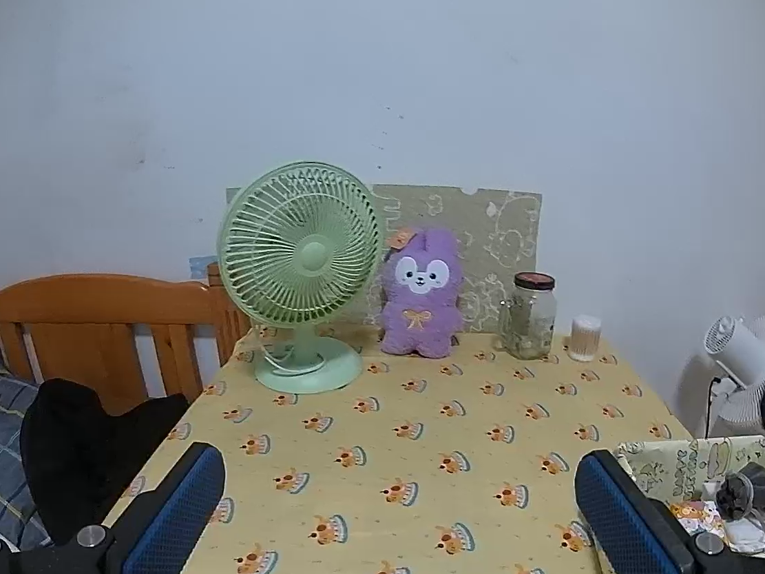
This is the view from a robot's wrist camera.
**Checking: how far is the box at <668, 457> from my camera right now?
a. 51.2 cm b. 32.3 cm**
b. 32.3 cm

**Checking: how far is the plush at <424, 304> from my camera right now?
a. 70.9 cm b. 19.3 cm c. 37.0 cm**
a. 70.9 cm

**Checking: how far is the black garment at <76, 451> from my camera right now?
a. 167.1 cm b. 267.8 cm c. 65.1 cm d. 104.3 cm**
c. 65.1 cm

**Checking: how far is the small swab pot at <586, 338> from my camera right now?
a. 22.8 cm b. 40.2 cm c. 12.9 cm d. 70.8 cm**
d. 70.8 cm

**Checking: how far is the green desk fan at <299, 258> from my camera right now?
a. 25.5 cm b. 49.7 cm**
b. 49.7 cm

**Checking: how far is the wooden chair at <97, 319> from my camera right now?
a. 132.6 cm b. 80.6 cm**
b. 80.6 cm

